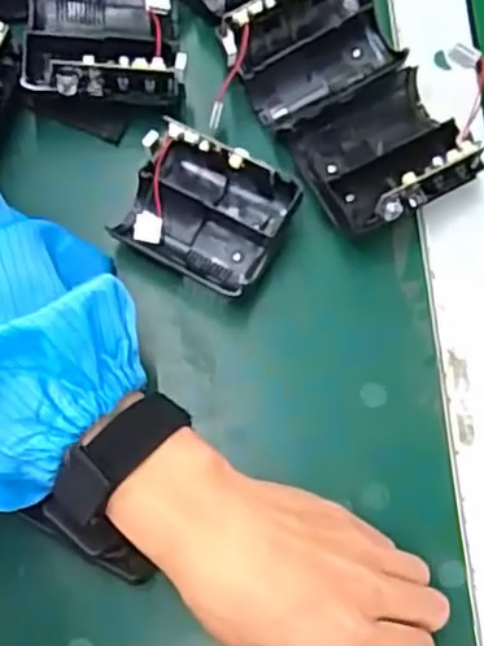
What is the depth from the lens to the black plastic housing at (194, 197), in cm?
38.8
